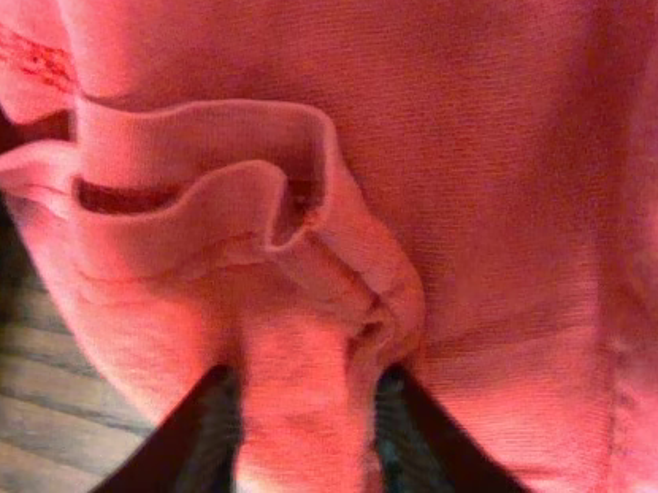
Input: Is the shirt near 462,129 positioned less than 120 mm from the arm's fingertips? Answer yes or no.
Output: yes
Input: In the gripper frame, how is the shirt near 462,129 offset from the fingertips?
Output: 26 mm right, 48 mm up, 9 mm forward
